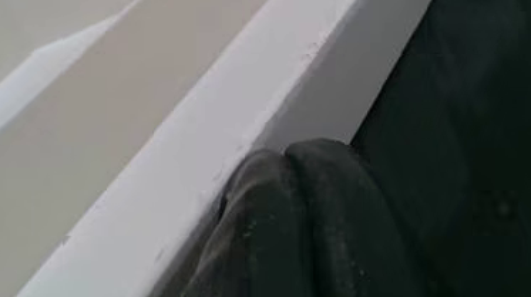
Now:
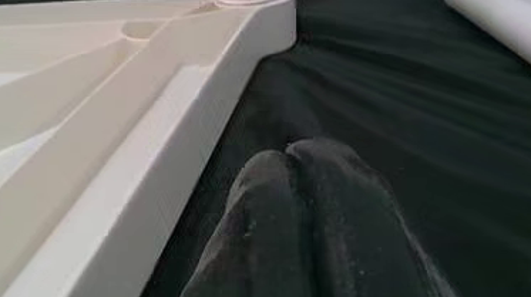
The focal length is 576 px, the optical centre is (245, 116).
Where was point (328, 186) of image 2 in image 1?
on the gripper
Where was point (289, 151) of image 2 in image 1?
on the gripper
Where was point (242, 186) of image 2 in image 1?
on the gripper
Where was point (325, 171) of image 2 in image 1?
on the gripper
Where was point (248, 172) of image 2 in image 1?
on the gripper
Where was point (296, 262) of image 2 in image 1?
on the gripper
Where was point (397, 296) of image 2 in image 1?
on the gripper
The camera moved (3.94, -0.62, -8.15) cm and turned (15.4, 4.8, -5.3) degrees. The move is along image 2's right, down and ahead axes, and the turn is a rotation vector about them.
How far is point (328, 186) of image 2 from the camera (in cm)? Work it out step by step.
Same point in image 1: it moves with the camera, so can't triangulate
Estimated depth ≈ 7.5 cm
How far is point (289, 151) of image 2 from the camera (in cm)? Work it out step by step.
Same point in image 1: it moves with the camera, so can't triangulate
Estimated depth ≈ 9.3 cm
